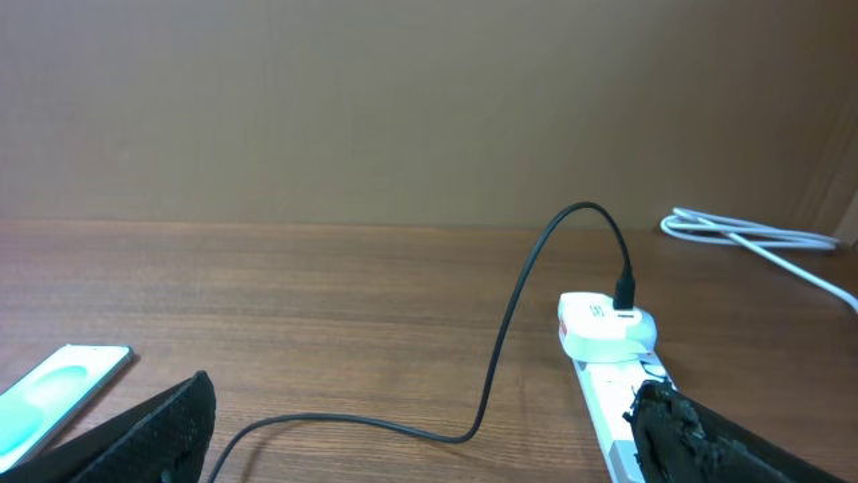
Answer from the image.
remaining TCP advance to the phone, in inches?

6.9 inches

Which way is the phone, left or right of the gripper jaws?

left

